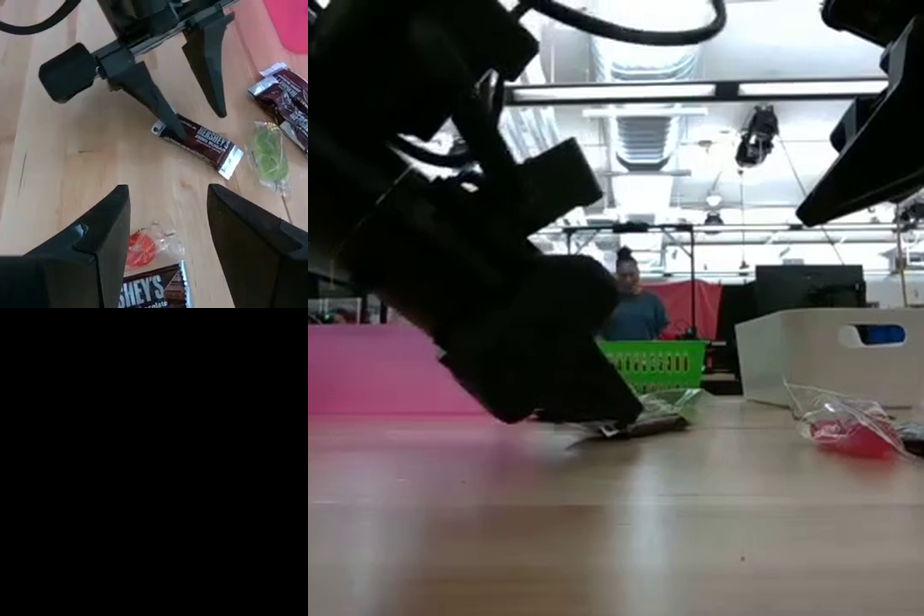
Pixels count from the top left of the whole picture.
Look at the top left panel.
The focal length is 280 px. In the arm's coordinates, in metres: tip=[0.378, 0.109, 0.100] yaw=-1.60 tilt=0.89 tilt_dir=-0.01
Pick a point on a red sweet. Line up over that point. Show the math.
Red sweet: pixel (144, 249)
Spot straight below the gripper: (168, 253)
Gap right in the picture ≈ -0.017 m
Gap up in the picture ≈ 0.002 m
Picture right, in the arm's axes = (cos(yaw), sin(yaw)) = (cos(-1.60), sin(-1.60)) = (-0.029, -1.000)
Picture up, in the arm's axes = (-sin(yaw), cos(yaw)) = (1.000, -0.029)
Move = gap right × picture right + gap up × picture up = -0.017 × (-0.029, -1.000) + 0.002 × (1.000, -0.029) = (0.002, 0.017) m
Target = tip + move = (0.378, 0.109) + (0.002, 0.017) = (0.380, 0.126) m
Length of the move = √(0.002² + 0.017²) = 0.017 m
Lined up before moving (within 0.02 m)? 0.017 < 0.02, so yes
